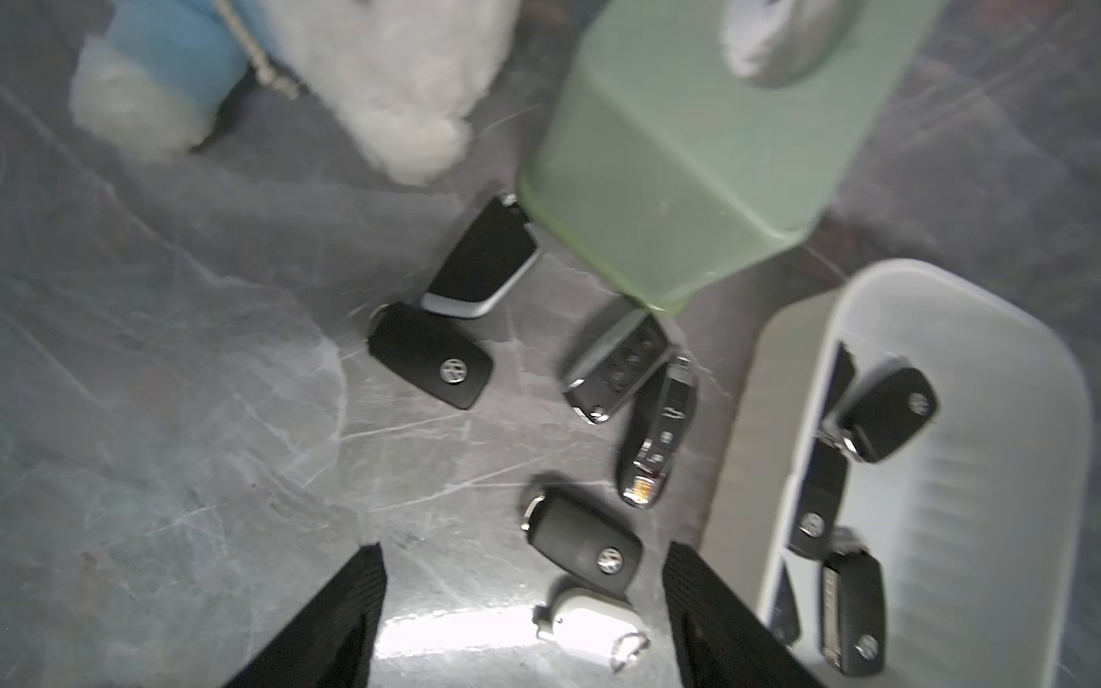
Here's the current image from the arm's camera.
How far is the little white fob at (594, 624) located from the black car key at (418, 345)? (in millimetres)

168 mm

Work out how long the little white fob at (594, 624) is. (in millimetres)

57 mm

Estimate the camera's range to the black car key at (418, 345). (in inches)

7.8 in

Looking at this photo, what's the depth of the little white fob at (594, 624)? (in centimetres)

20.6 cm

